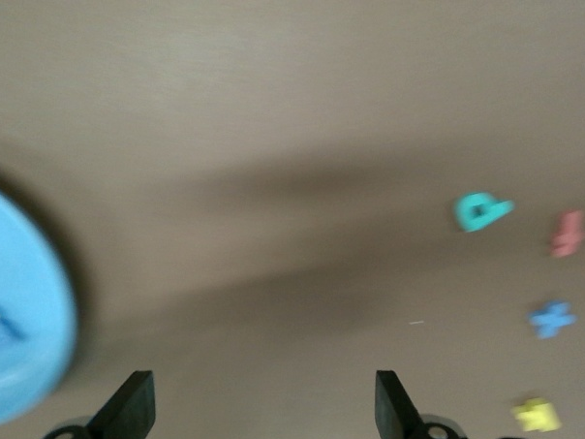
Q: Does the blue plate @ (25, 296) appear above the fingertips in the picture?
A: Yep
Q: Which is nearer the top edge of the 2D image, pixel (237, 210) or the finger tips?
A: Pixel (237, 210)
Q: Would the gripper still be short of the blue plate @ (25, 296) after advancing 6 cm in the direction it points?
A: Yep
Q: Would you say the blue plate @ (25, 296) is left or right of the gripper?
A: Left
